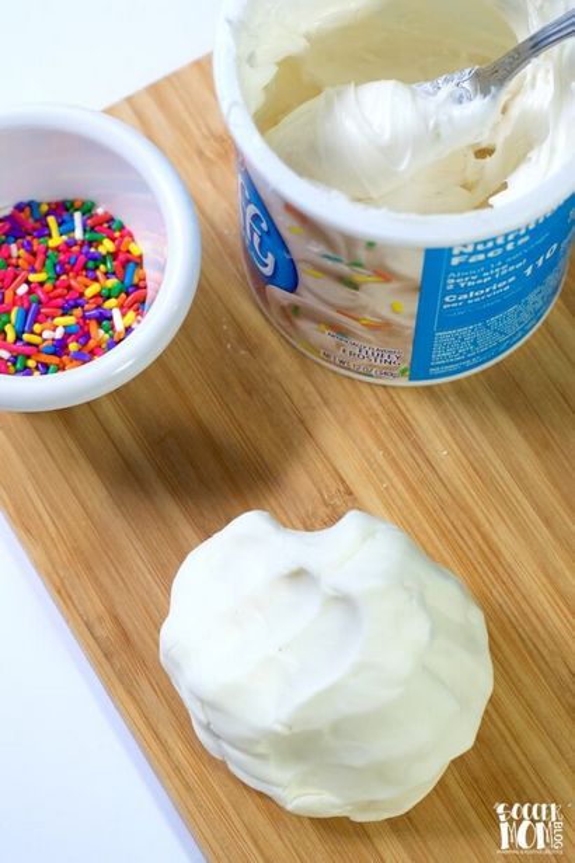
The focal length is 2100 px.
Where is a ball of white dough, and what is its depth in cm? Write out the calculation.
Pixel: (328, 661)
Edge pixels: (177, 577), (471, 743)
Apparent span = sqrt((471 - 177)**2 + (743 - 577)**2) = 338 px
Actual span ~ 8.9 cm
Depth = focal length * actual span / apparent span = 2100 * 8.9 / 338 = 55.3 cm
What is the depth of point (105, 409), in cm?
61.4
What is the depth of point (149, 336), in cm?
57.3
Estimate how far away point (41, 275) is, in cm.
61.8
